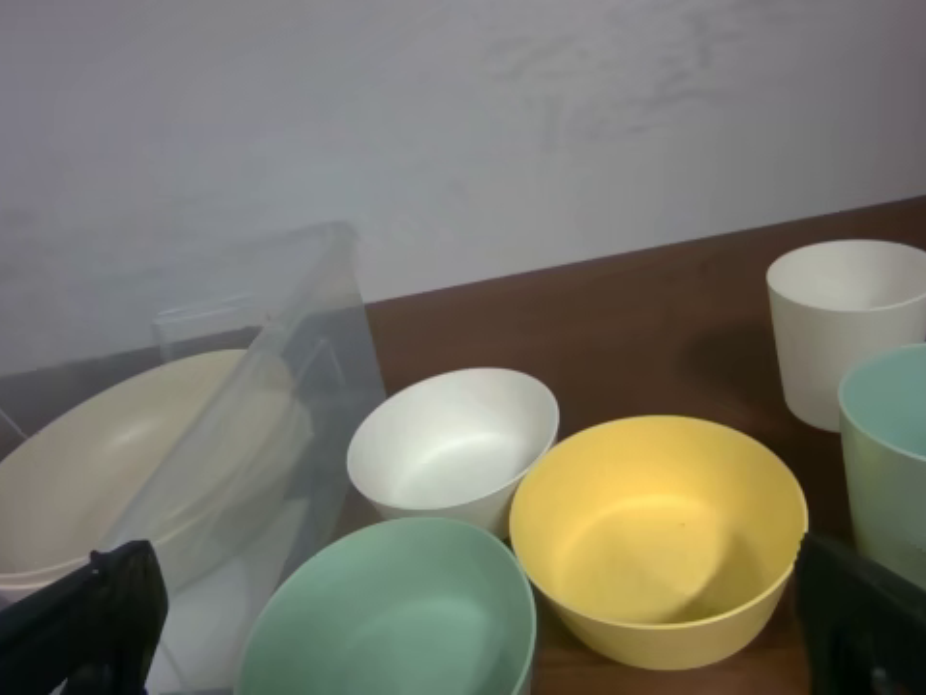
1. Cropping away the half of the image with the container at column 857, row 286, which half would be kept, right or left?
left
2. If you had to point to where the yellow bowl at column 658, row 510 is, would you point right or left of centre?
right
